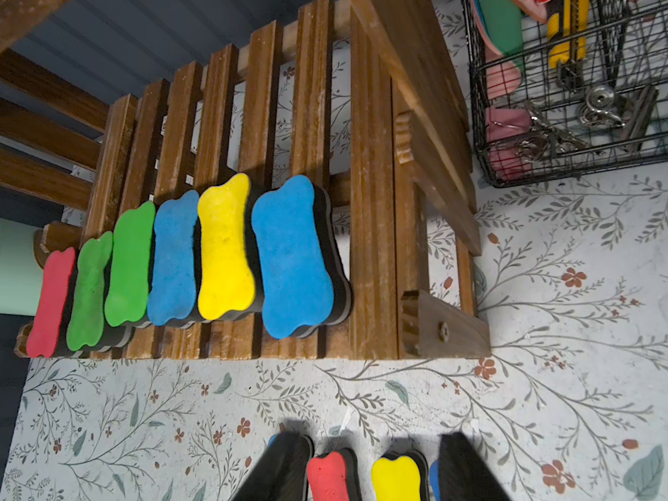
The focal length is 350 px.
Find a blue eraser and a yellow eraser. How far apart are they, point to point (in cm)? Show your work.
Blue eraser: at (174, 278), depth ≈ 20.1 cm
Yellow eraser: at (229, 260), depth ≈ 18.4 cm
Difference in the image plane ≈ 4.0 cm
Depth difference = 20.1 − 18.4 = 1.7 cm
Total distance = √(difference in the image plane² + depth difference²) = √(4.0² + 1.7²) = 4.3 cm
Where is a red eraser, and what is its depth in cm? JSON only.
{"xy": [44, 337], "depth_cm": 24.2}
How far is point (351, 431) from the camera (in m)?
0.309
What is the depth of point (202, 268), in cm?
19.1
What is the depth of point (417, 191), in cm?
17.3
